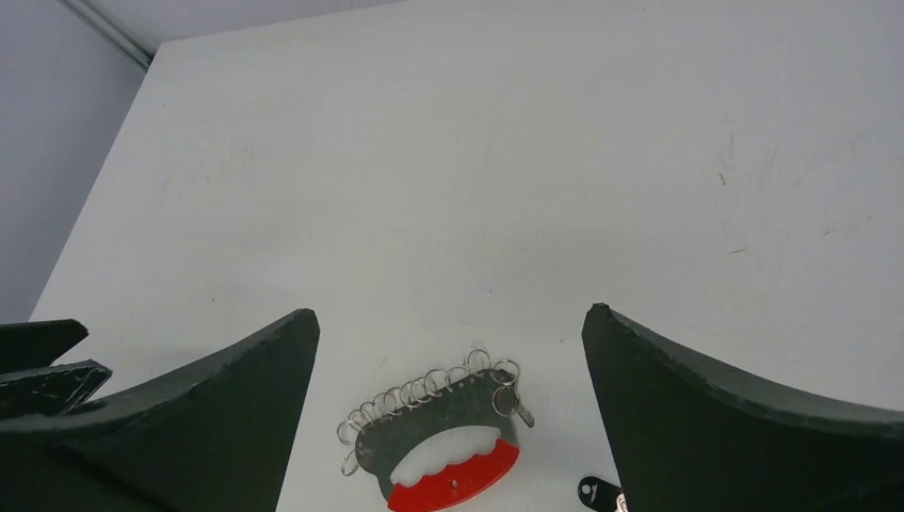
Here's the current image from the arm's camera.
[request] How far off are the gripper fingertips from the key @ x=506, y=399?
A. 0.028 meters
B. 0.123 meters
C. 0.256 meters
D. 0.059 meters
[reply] C
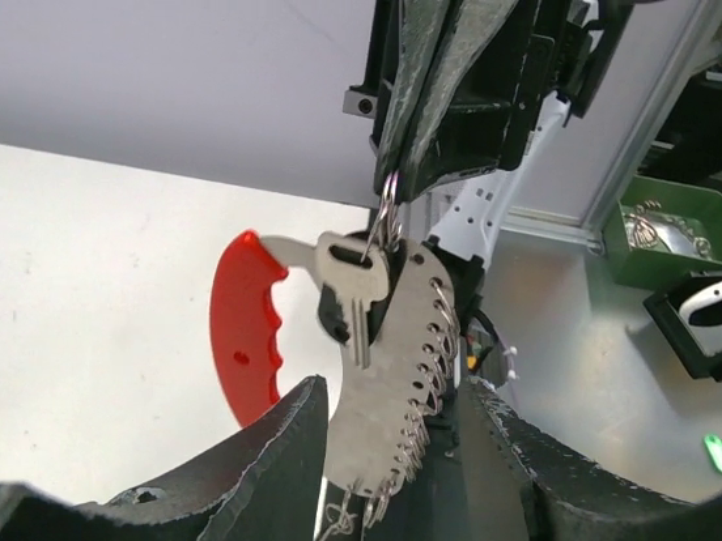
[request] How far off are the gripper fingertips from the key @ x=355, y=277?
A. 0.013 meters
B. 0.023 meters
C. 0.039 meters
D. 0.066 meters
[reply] C
